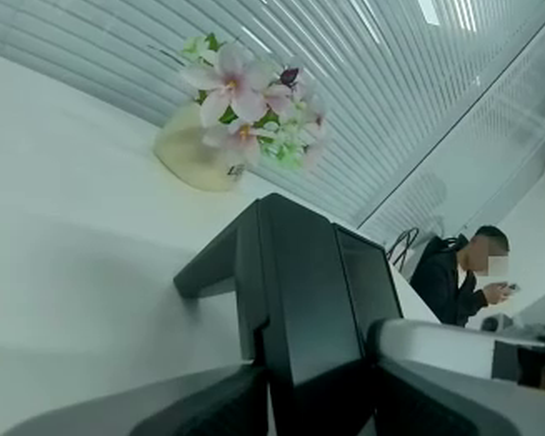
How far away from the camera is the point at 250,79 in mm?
188

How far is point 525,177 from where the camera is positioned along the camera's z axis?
1.39 metres

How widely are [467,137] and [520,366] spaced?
0.91 metres

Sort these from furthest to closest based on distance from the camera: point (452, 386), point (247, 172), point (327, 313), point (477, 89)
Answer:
1. point (477, 89)
2. point (247, 172)
3. point (327, 313)
4. point (452, 386)

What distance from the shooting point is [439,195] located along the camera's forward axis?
0.90 m

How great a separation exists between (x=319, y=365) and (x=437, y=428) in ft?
0.17

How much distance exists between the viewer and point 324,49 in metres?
0.40

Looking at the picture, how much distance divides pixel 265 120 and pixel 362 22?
0.34 meters

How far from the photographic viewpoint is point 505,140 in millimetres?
860

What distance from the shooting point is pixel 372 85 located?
484 millimetres

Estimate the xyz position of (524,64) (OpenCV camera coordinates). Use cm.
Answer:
(86.6, -59.2, 55.5)

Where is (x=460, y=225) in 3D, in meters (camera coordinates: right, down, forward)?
(1.182, 0.031, 1.311)

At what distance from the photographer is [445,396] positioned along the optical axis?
0.06 meters

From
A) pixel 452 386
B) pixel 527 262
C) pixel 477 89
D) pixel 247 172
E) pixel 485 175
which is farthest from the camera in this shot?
pixel 527 262

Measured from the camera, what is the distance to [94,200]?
17.5 centimetres

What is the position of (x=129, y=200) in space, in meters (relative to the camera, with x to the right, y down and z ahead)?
(-0.120, -0.016, 0.202)

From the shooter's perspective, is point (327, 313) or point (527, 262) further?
point (527, 262)

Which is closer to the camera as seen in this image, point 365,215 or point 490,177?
point 365,215

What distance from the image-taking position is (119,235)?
0.553ft

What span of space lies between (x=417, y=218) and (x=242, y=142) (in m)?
0.96

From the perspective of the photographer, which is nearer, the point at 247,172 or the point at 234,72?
the point at 234,72

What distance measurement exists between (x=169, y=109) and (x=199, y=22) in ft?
0.45

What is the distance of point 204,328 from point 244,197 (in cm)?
24.8
